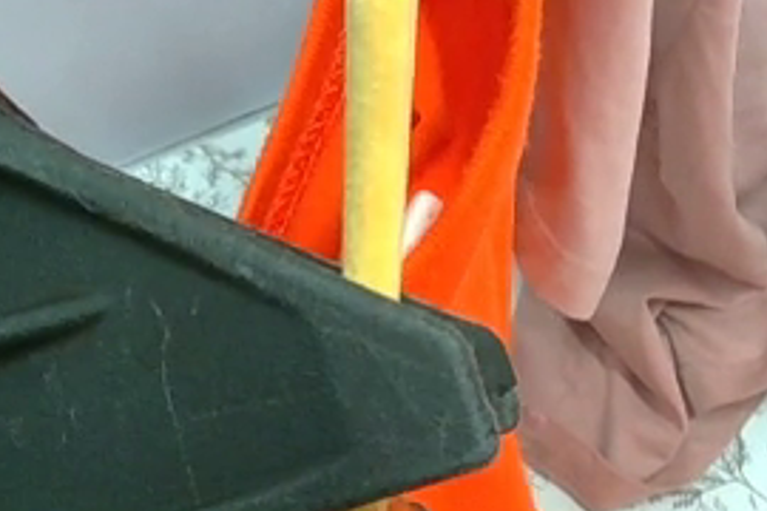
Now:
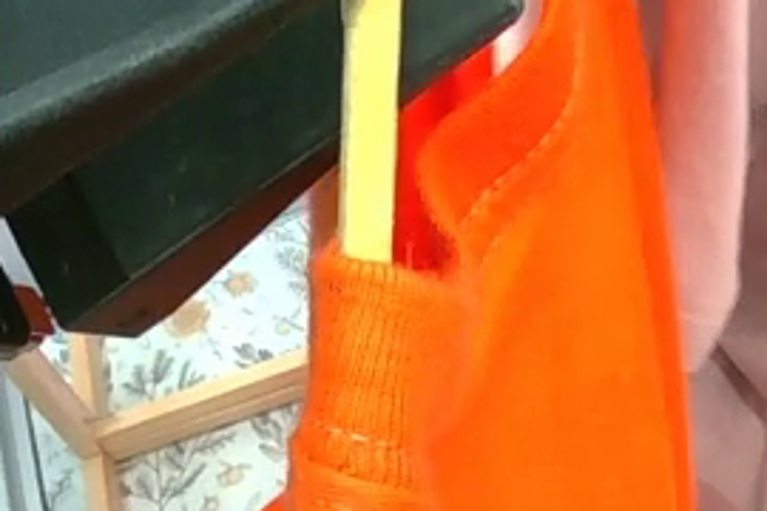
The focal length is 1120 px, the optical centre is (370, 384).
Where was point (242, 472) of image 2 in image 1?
hidden
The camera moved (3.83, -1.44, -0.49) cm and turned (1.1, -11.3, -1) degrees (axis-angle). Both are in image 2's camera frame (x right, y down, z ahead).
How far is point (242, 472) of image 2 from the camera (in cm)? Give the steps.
Match in image 1: hidden, so can't triangulate
Depth: about 60.8 cm
